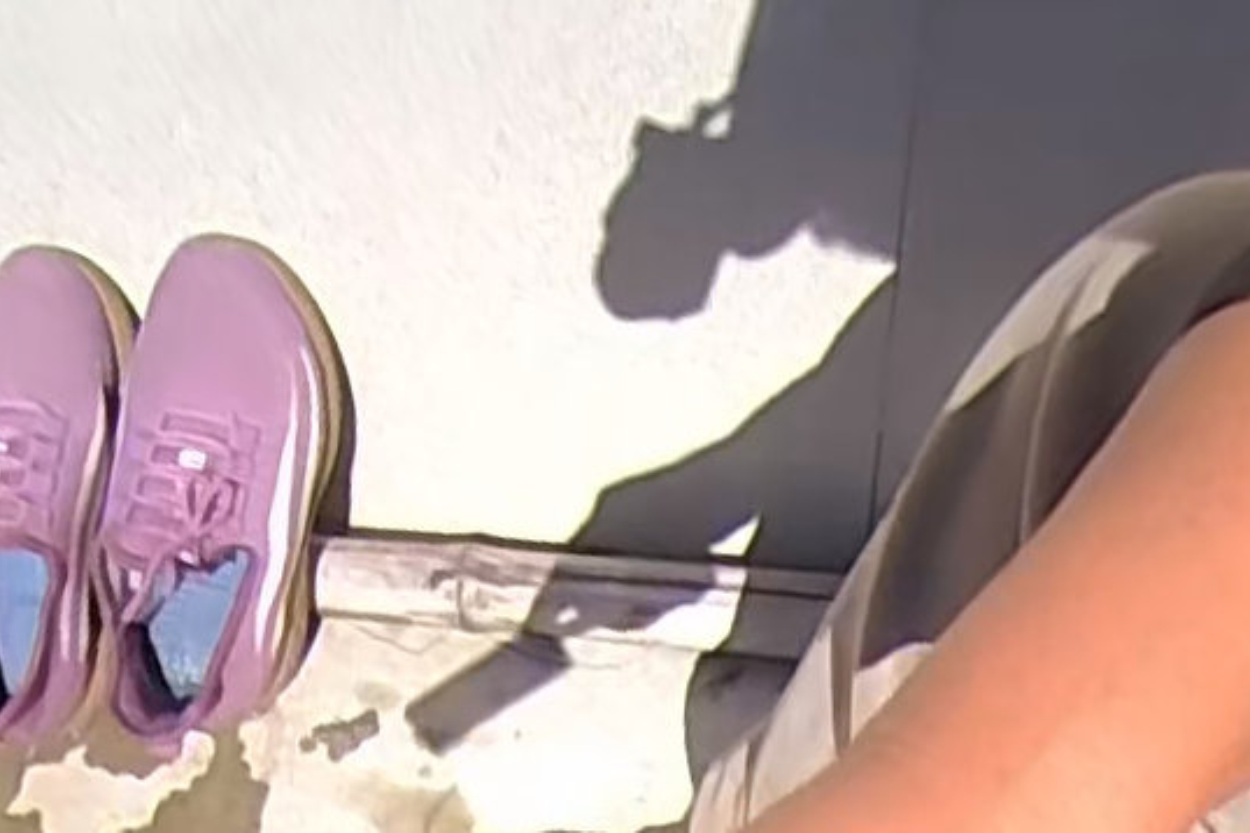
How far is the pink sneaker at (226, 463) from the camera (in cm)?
73.1
